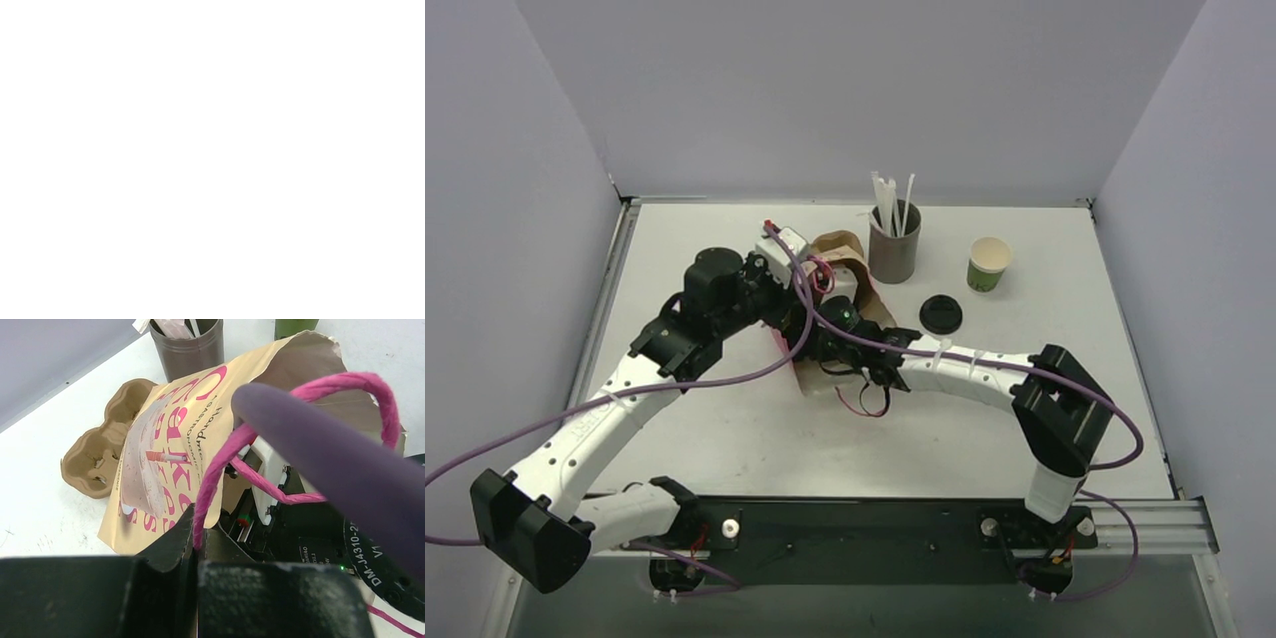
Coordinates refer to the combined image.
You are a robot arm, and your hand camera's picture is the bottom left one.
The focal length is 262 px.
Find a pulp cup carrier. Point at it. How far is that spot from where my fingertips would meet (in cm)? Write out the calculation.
Where the fingertips would meet: pixel (202, 511), depth: about 14.9 cm
Pulp cup carrier: pixel (100, 452), depth: about 44.2 cm
Forward = object depth - fingertip depth = 44.2 - 14.9 = 29.3 cm
Right of the fingertips: about -18.3 cm
Down from the fingertips: about -6.7 cm
Distance = sqrt(forward^2 + right^2 + down^2) = sqrt(29.3^2 + (-18.3)^2 + (-6.7)^2) = 35.2 cm
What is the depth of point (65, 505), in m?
0.44
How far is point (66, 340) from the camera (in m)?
0.49
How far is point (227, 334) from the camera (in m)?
0.54
